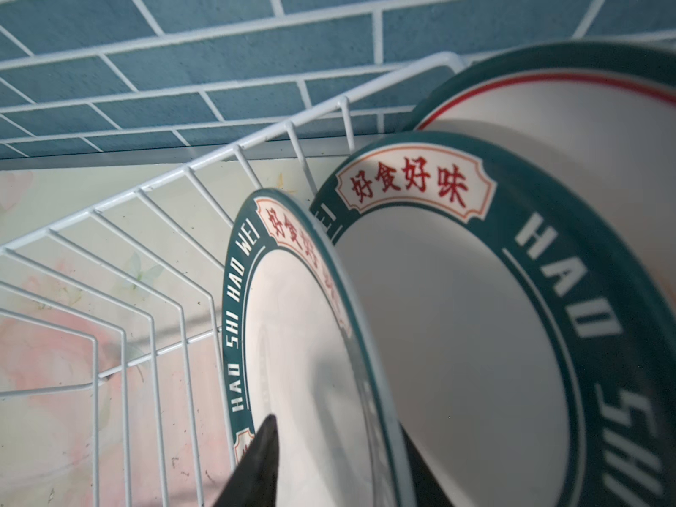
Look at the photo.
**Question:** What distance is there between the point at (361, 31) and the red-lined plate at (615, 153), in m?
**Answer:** 0.185 meters

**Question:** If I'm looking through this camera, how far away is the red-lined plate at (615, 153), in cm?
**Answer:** 6.8 centimeters

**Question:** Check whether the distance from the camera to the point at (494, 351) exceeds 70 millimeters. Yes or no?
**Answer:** Yes

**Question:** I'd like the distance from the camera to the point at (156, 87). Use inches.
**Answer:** 10.0 inches

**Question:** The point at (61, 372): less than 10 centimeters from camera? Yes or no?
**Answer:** No

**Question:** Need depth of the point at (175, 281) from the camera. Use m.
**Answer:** 0.248 meters

